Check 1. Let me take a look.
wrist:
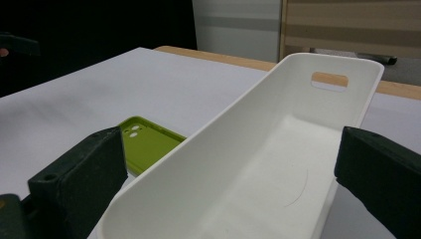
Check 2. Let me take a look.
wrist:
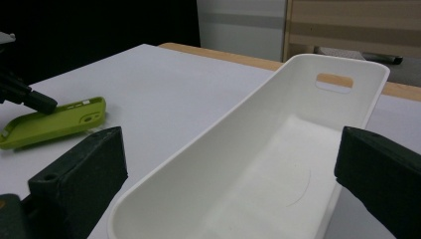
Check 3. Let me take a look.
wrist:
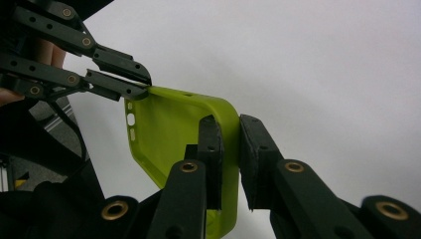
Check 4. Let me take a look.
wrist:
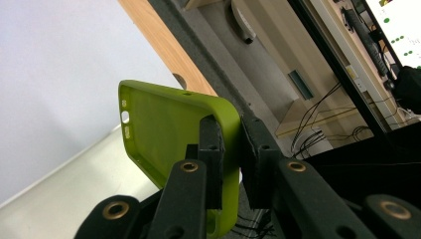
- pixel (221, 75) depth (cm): 154.0
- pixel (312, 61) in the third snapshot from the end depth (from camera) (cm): 26.6
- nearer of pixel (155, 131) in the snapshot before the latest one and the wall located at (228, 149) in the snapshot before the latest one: wall located at (228, 149) in the snapshot before the latest one
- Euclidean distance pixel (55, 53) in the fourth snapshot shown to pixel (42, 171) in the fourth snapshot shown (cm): 18.0
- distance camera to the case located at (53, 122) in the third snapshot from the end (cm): 35.0
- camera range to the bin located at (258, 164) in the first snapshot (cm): 24.9
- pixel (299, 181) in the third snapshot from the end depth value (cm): 22.9
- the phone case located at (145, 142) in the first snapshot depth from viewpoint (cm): 30.4
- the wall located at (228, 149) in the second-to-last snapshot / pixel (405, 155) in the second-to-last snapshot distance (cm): 19.5
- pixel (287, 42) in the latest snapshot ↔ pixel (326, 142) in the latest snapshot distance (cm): 72.3
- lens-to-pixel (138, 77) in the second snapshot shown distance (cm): 50.8
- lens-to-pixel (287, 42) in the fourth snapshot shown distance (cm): 131.3
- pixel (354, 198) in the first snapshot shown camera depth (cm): 20.4
